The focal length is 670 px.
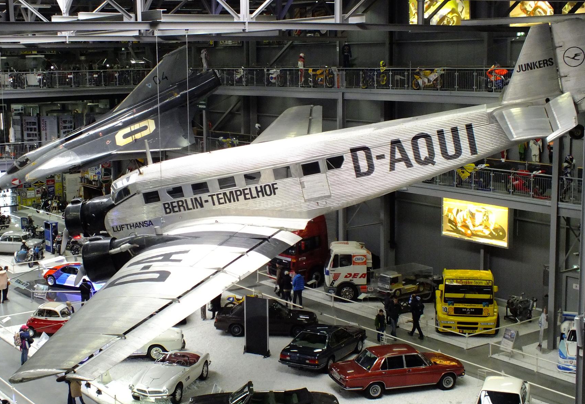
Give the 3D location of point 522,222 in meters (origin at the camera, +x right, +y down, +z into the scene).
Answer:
(8.69, 0.78, 25.14)

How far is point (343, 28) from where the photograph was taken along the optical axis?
742 inches

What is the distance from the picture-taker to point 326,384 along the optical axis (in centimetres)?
1790

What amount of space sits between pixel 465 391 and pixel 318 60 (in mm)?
21002

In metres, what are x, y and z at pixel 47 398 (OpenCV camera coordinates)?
(-6.30, 5.05, 17.22)

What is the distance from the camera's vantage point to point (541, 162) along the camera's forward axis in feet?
80.1

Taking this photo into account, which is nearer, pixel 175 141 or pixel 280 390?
pixel 280 390

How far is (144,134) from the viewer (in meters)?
28.0

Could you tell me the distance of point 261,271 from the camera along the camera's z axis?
29.8 m

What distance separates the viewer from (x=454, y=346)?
20.7 m

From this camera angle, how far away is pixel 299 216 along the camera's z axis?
17.5 m

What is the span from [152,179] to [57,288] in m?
11.2

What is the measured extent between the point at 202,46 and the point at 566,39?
3008 centimetres

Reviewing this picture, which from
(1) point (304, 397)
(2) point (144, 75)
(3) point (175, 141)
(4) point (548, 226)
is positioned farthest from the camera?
(2) point (144, 75)

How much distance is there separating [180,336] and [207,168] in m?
5.50

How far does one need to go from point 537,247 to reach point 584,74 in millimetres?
10665

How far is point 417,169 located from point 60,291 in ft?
52.9

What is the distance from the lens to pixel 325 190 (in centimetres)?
1704

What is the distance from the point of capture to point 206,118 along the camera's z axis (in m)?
37.8

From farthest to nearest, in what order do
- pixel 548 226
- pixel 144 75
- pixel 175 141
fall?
pixel 144 75 → pixel 175 141 → pixel 548 226

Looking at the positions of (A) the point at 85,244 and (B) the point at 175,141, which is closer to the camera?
(A) the point at 85,244

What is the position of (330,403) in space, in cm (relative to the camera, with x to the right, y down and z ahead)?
(86, 458, 1515)

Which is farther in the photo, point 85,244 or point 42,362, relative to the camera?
point 85,244
